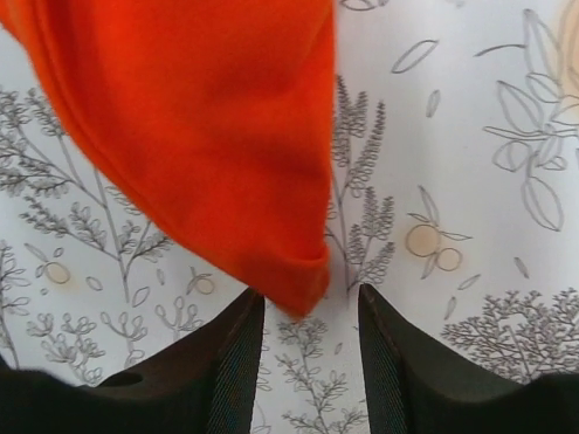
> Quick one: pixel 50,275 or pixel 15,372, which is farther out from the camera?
I think pixel 50,275.
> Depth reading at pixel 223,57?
110 mm.
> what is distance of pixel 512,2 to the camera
I'd estimate 110 mm.
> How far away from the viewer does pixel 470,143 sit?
127 mm from the camera.
